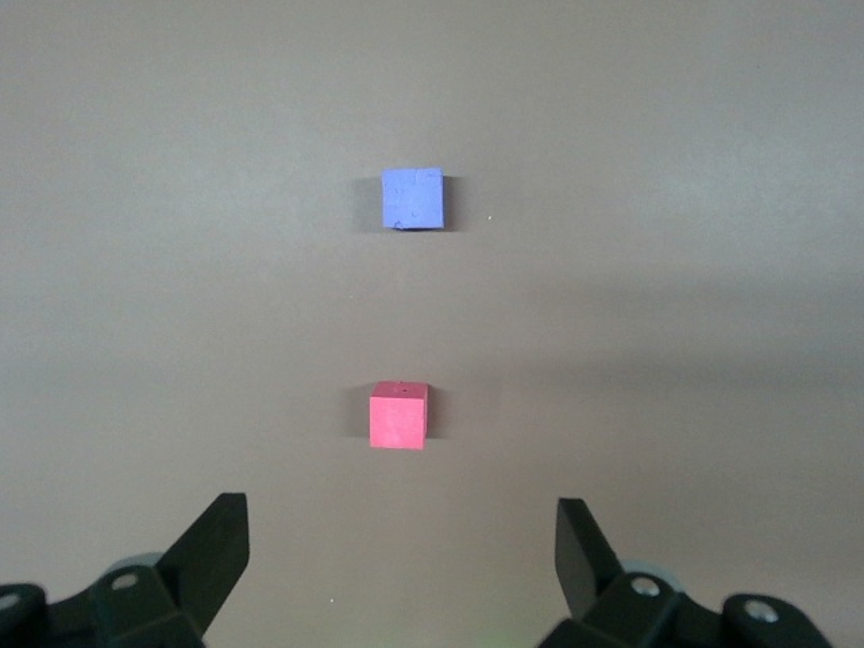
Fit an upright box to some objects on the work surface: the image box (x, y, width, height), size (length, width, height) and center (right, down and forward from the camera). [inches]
1. pink cube: [370, 382, 59, 68]; [2.6, 2.4, 2.3]; [-1.4, 4.0, 23.9] in

